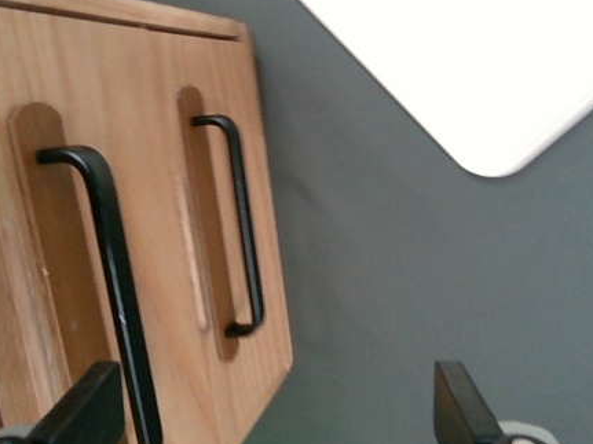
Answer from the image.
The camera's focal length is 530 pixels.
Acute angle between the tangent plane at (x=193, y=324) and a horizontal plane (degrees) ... 87
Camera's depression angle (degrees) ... 65
